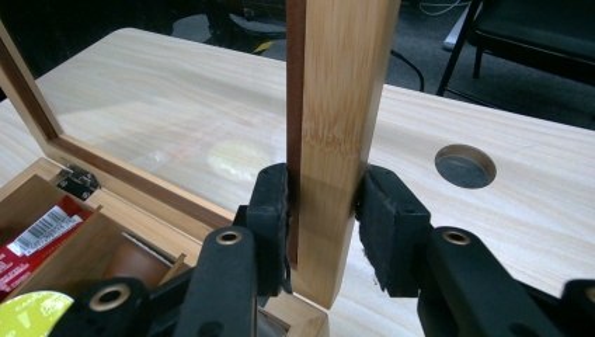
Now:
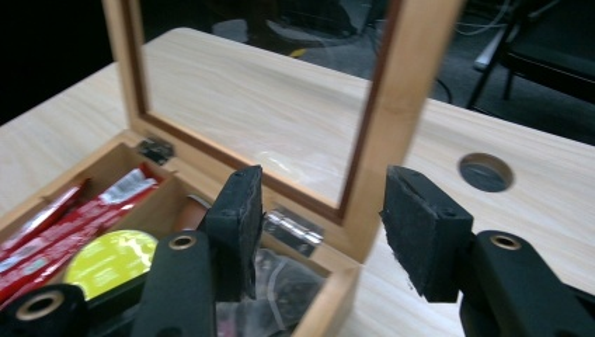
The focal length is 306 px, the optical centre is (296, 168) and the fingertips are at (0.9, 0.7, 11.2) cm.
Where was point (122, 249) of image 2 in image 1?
[26, 320]
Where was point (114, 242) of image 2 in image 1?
[18, 310]
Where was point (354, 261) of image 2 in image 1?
[320, 307]
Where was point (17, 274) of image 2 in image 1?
out of view
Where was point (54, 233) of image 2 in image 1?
out of view
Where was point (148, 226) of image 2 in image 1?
[68, 280]
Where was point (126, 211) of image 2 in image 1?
[41, 263]
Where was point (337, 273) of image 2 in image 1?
[299, 325]
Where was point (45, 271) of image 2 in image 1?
out of view
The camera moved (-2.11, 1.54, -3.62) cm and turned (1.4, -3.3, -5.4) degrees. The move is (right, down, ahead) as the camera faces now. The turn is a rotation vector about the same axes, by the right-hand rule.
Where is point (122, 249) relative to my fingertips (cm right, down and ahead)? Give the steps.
Match in image 1: (26, 320)
Lens distortion: small
Corrected for the turn = (26, 320) rotated by (-1.4, 3.3, 5.4) degrees = (40, 297)
Shift in x = 40 − 122 = -82 px
Pixels from centre = 40 − 296 = -256 px
Depth = (focal length × move right − pixels from centre × move ahead) ÷ shift = (306 × (-2.11) − (-256) × (-3.62)) ÷ (-82) = (-645.66 − 926.72) ÷ (-82) = -1572.38 ÷ (-82) = 19.2 cm
Right of the camera = (x − centre x) × depth ÷ focal length = (122 − 296) × 19.2 ÷ 306 = -10.9 cm
Down from the camera = (y − centre y) × depth ÷ focal length = (249 − 168) × 19.2 ÷ 306 = 5.1 cm
Offset = (right, down, depth) − fingertips = (-10.9, 5.1, 19.2) − (0.9, 0.7, 11.2) = (-11.8, 4.4, 8.0) cm
Between the fingers? no
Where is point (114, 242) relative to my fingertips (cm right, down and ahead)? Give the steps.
Match in image 1: (18, 310)
Lens distortion: small
Corrected for the turn = (18, 310) rotated by (-1.4, 3.3, 5.4) degrees = (34, 287)
Shift in x = 34 − 114 = -80 px
Pixels from centre = 34 − 296 = -262 px
Depth = (focal length × move right − pixels from centre × move ahead) ÷ shift = (306 × (-2.11) − (-262) × (-3.62)) ÷ (-80) = (-645.66 − 948.44) ÷ (-80) = -1594.1 ÷ (-80) = 19.9 cm
Right of the camera ≈ -12.0 cm
Down from the camera ≈ 4.9 cm
Offset = (right, down, depth) − fingertips = (-12.0, 4.9, 19.9) − (0.9, 0.7, 11.2) = (-12.9, 4.2, 8.7) cm
Between the fingers? no
